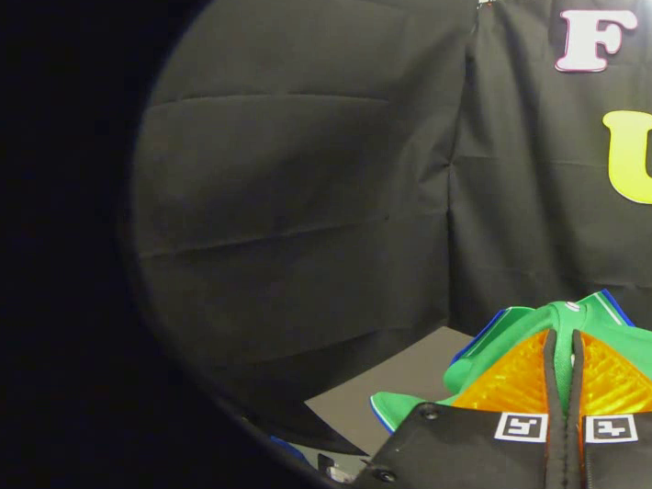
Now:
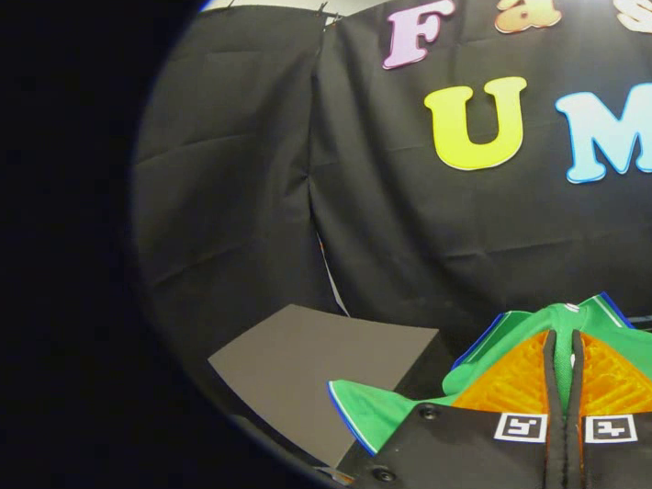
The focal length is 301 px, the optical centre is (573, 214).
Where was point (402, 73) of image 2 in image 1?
[576, 81]
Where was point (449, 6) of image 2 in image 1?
[632, 20]
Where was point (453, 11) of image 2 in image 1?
[635, 27]
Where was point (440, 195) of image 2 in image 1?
[602, 220]
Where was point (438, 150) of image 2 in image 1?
[611, 174]
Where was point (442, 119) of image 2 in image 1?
[620, 143]
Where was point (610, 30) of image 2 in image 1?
out of view
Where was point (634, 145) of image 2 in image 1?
out of view
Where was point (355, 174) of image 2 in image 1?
[509, 177]
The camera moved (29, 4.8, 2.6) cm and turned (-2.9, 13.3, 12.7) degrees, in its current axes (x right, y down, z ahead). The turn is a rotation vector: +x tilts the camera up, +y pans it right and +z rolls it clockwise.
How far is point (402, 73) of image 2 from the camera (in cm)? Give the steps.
Match in image 1: (576, 81)
Lens distortion: too large to triangulate
Estimated depth ≈ 79.6 cm
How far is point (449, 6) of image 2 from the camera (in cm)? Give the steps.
Match in image 1: (632, 20)
Lens distortion: too large to triangulate
Estimated depth ≈ 79.1 cm
